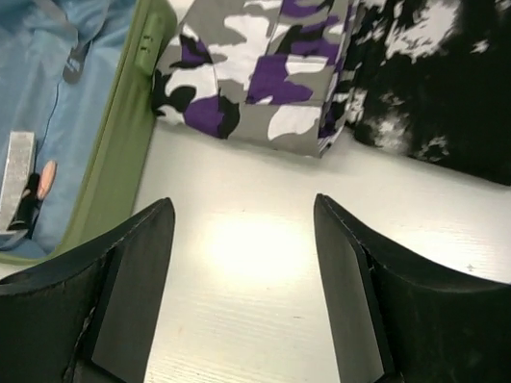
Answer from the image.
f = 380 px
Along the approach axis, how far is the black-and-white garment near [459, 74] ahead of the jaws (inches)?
About 9.8 inches, forward only.
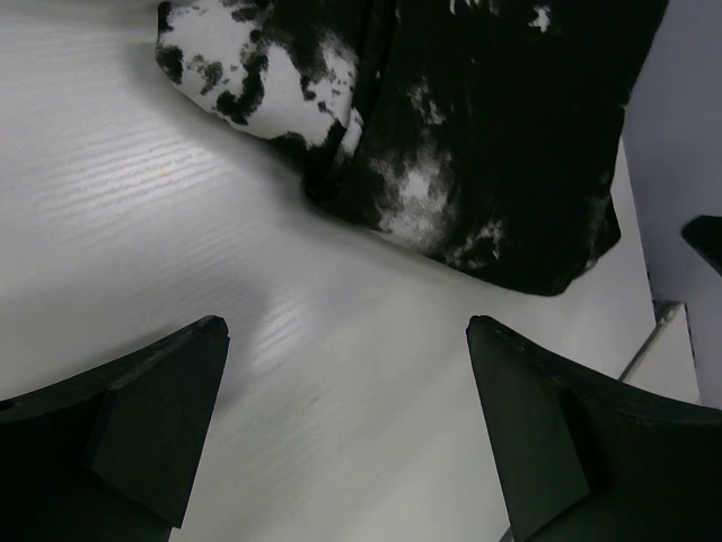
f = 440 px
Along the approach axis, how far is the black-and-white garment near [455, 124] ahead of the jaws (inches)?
About 3.6 inches, forward only.
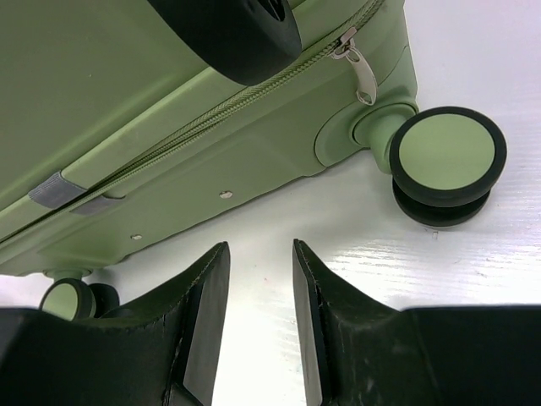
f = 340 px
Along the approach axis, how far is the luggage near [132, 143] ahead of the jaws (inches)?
About 1.8 inches, forward only.
